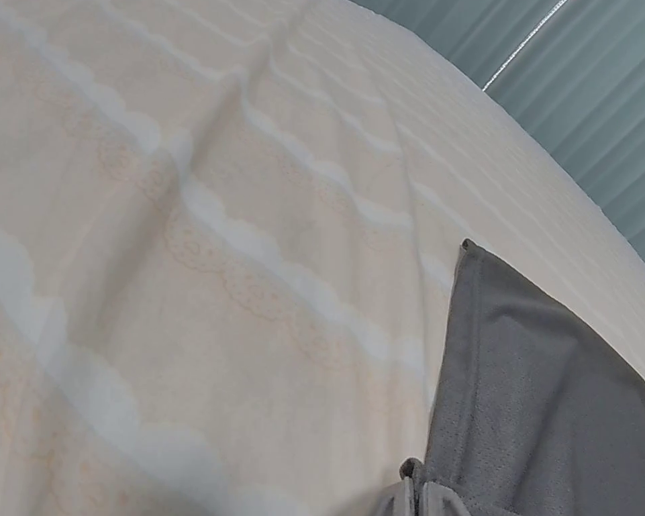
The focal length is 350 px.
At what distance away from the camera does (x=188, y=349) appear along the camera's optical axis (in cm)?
10.1

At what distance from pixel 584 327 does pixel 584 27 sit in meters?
1.58

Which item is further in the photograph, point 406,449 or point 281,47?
point 281,47

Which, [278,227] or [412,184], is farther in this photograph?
[412,184]

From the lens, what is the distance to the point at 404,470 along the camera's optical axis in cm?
9.9

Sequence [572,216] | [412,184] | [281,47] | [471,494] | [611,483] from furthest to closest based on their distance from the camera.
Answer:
[572,216], [281,47], [412,184], [611,483], [471,494]

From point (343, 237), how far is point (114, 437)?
12.1 centimetres

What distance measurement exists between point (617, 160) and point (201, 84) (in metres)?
1.69

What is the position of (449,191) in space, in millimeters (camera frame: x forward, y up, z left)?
(270, 56, -100)

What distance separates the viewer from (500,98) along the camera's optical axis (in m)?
1.35

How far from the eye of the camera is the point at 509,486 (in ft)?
0.32

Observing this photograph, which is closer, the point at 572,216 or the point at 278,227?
the point at 278,227

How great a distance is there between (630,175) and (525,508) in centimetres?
172.3

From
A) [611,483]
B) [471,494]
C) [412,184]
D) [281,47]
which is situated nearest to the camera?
[471,494]

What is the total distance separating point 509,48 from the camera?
125.2 centimetres

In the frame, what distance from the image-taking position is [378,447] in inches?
4.03

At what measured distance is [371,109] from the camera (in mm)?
298

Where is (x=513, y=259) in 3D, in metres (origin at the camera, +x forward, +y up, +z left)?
(0.252, 0.002, -0.151)

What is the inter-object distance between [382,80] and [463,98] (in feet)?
1.18

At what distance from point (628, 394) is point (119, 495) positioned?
0.32 m

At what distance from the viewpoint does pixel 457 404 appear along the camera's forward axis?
11.9cm

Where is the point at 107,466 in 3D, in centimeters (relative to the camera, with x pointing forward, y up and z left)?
(7.2, -4.7, 5.5)

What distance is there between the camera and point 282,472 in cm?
8.7
